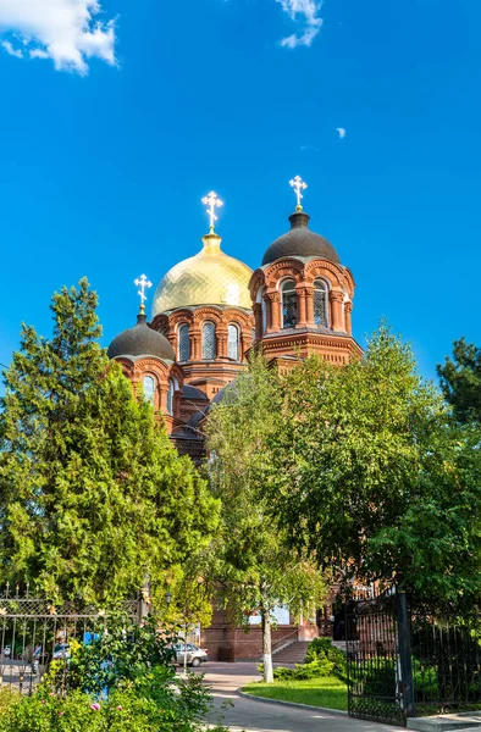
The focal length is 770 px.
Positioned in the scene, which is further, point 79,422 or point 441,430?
point 79,422

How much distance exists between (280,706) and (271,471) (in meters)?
4.83

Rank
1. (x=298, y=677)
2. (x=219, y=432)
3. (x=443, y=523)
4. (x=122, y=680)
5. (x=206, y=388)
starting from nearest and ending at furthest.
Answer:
(x=122, y=680) < (x=443, y=523) < (x=298, y=677) < (x=219, y=432) < (x=206, y=388)

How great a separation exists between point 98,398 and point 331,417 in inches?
214

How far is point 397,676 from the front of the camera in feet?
39.7

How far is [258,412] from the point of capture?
74.2 ft

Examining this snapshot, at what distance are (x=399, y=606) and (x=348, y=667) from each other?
5.85 feet

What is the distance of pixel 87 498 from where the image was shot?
15.0 meters

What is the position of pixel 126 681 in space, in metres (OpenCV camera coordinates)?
(-1.29, 3.56, 8.67)

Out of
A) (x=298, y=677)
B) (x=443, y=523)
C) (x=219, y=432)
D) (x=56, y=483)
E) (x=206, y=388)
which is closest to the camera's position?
(x=443, y=523)

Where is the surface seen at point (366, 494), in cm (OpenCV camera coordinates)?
(214, 218, 1301)

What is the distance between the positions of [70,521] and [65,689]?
5.31 m

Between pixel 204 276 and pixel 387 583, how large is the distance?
3319 cm

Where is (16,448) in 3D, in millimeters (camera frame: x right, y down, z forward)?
(-4621, 1700, 15875)

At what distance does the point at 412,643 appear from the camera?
40.3 feet

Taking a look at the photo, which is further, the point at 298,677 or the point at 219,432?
the point at 219,432

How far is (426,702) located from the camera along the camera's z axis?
39.4 ft

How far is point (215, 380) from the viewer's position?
41.5 meters

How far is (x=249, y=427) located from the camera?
22.2 metres

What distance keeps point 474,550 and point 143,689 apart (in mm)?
5988

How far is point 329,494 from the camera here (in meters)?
13.0

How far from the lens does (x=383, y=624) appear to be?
12719 millimetres

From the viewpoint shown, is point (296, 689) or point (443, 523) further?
point (296, 689)
